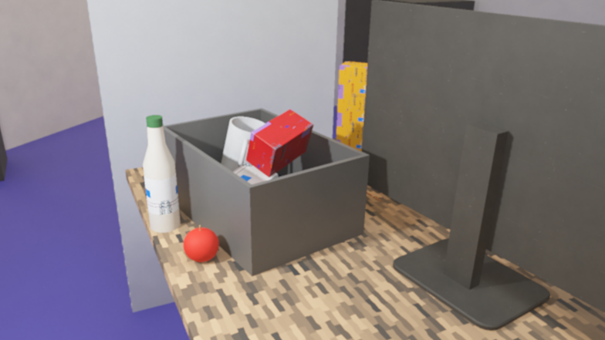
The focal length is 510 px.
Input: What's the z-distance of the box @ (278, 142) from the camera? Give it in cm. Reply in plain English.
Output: The distance between the camera and the box @ (278, 142) comes out to 94.4 centimetres.
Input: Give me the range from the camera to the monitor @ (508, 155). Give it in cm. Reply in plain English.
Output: The image puts the monitor @ (508, 155) at a depth of 75.5 centimetres.
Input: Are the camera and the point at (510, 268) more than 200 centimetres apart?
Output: no
